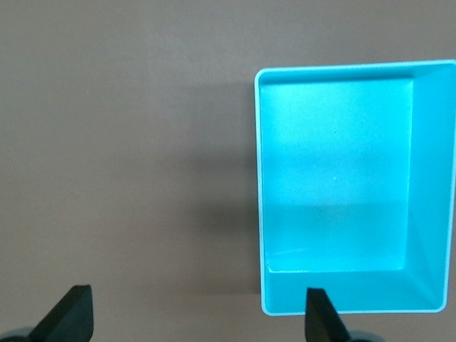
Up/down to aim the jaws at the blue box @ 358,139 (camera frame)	Up.
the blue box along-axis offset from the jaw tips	37.5 cm.
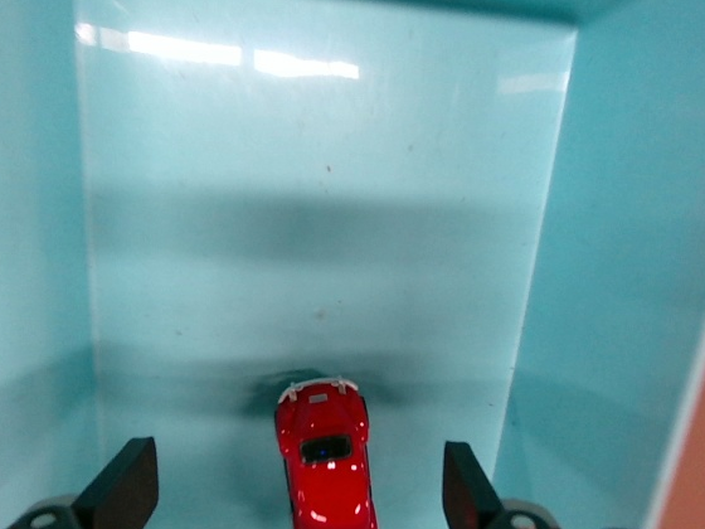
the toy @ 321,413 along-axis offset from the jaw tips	6.4 cm.
